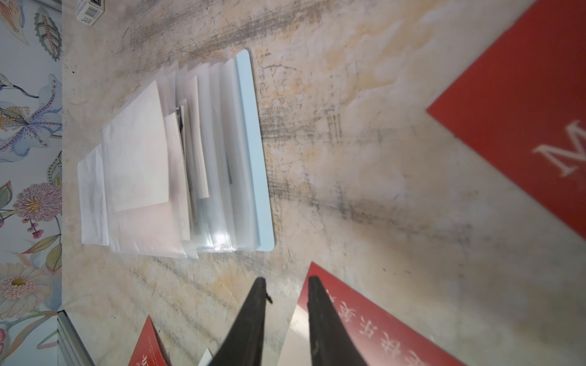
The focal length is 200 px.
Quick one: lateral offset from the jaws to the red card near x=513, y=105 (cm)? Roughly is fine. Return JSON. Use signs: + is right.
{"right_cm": 9}
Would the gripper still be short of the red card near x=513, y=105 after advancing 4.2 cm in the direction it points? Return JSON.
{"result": false}
